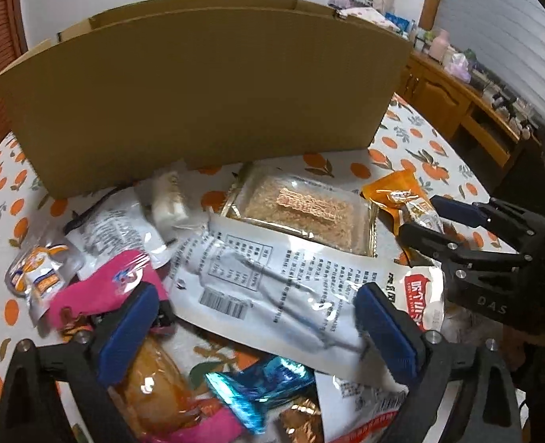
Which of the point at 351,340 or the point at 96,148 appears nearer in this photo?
the point at 351,340

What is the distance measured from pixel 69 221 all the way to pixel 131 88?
0.369ft

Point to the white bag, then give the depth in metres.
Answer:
(276, 285), 0.116 metres

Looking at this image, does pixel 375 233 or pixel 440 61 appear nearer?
pixel 375 233

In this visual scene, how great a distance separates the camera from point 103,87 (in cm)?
9.8

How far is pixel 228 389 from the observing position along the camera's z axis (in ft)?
0.296

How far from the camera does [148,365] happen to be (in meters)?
0.079

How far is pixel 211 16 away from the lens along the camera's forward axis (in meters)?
0.090

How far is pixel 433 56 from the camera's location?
104.8 cm

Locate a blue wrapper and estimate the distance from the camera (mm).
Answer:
(260, 387), 96 mm

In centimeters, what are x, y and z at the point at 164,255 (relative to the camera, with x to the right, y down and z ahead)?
(-6.0, 1.9, 12.6)

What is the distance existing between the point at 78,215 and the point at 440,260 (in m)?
0.262

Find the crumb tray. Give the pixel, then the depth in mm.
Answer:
(300, 214), 151 mm

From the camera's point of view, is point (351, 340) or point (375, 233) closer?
point (351, 340)

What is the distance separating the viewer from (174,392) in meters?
0.075

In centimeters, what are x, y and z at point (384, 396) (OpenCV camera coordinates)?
(5.7, 8.7, 8.9)

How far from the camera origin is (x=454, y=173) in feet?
0.797

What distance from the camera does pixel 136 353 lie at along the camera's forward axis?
3.16 inches

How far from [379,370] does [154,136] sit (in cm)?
19.2

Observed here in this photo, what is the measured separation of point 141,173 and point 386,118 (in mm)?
302
